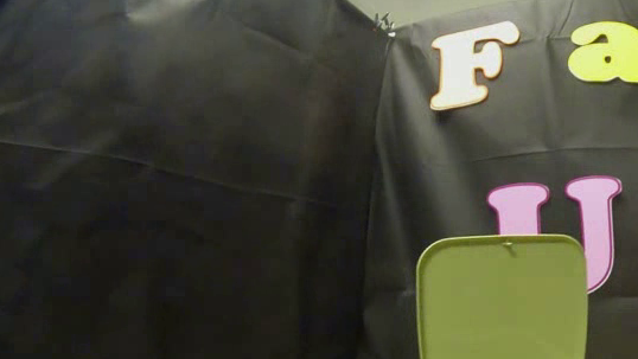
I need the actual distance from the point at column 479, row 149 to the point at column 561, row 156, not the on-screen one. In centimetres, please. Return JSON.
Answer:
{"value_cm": 20.7}
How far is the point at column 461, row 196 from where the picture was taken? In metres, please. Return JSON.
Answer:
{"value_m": 0.863}
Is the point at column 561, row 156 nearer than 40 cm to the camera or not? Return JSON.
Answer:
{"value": false}
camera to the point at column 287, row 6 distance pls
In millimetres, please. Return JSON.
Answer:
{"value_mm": 838}
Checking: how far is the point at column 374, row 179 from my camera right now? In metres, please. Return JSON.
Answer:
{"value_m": 1.046}
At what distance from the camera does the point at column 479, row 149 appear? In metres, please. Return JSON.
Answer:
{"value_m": 0.864}
